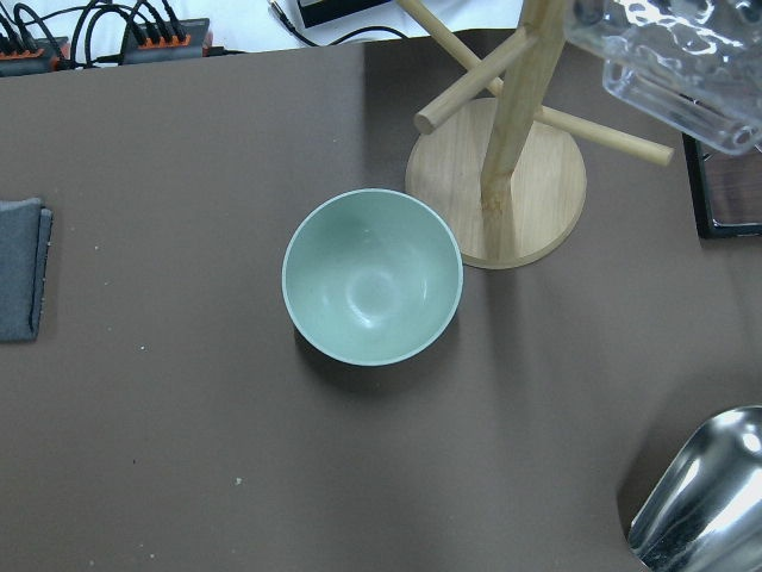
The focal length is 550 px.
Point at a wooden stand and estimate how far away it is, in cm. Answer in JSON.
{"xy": [501, 173], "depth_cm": 42.5}
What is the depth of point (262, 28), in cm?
64.9
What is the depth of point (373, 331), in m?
0.451
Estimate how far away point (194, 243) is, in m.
0.489
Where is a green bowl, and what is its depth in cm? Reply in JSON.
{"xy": [372, 262], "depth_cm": 46.2}
